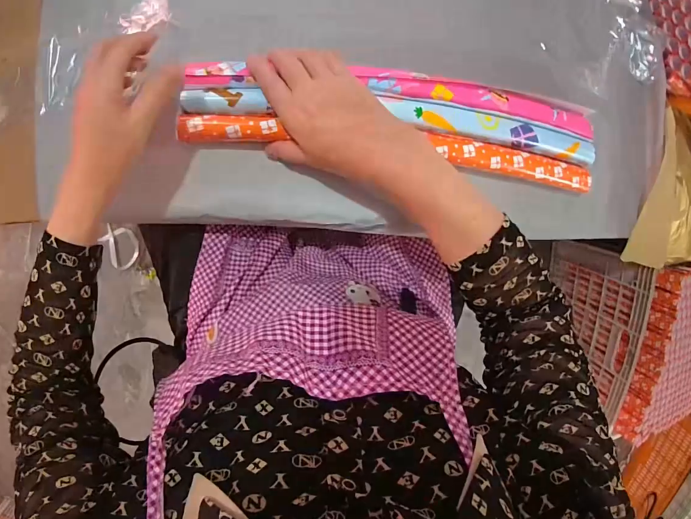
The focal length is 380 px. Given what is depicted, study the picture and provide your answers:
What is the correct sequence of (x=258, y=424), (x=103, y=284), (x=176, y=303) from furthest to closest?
(x=103, y=284) → (x=176, y=303) → (x=258, y=424)

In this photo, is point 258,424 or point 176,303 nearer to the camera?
point 258,424

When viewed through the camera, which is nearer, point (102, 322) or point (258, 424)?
point (258, 424)

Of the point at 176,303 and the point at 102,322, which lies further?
the point at 102,322

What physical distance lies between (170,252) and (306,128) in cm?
24.3

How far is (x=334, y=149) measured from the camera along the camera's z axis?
279 mm

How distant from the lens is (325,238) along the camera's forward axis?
540 millimetres

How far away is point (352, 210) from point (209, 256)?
17.4cm

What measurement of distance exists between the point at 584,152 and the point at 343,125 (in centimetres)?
32.1

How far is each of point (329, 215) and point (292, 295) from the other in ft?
0.334

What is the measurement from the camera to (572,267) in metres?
0.920

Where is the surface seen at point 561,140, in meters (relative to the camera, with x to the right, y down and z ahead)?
(0.257, -0.137, 0.370)

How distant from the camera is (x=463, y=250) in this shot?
1.004 feet

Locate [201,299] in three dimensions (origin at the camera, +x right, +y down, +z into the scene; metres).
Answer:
(-0.165, 0.046, 0.410)

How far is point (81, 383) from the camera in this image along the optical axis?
0.256 m

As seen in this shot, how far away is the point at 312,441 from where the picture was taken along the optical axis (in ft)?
0.668

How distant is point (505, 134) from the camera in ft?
1.159

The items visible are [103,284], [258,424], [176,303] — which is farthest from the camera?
[103,284]

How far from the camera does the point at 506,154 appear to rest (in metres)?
0.360

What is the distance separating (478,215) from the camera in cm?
29.7

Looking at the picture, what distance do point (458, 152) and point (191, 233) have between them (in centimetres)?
30.5

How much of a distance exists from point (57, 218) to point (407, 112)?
314 mm

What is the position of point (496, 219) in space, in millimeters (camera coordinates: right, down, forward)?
(129, -34, 299)
